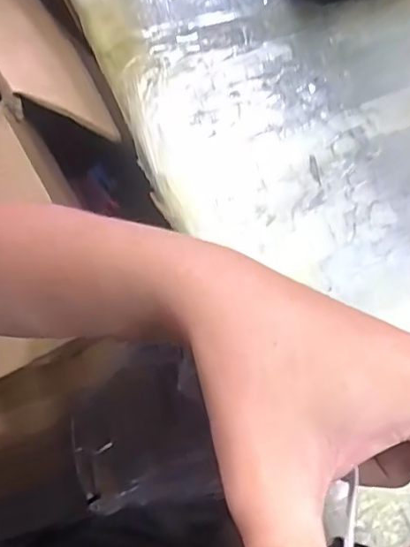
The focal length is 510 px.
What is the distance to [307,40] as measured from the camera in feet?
1.67

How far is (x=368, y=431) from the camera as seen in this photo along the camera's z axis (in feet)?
0.44

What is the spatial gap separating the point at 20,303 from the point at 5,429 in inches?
22.46

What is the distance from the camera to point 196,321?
6.39 inches

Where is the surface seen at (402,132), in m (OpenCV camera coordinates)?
(0.173, -0.122, 0.442)

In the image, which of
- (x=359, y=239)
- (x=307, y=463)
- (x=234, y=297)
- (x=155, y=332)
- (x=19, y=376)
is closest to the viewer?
(x=307, y=463)

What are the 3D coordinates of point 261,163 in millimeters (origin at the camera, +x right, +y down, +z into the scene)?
(48, -90, 431)

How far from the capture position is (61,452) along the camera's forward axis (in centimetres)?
82.7

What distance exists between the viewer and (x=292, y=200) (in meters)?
0.41

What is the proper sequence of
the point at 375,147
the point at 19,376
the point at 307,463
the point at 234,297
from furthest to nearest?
the point at 19,376
the point at 375,147
the point at 234,297
the point at 307,463

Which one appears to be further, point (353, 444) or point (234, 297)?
point (234, 297)

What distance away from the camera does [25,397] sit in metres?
0.73

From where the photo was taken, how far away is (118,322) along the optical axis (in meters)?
0.22

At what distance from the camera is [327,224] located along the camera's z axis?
403 millimetres

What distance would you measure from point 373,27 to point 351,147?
0.497ft

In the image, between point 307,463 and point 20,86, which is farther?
point 20,86

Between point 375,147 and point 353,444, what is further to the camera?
point 375,147

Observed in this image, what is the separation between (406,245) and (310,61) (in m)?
0.21

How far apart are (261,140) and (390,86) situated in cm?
13.8

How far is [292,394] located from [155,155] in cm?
35.7

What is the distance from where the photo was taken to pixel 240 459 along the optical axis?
0.439ft

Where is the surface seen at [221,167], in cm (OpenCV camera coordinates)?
(1.5, -8.7, 43.7)
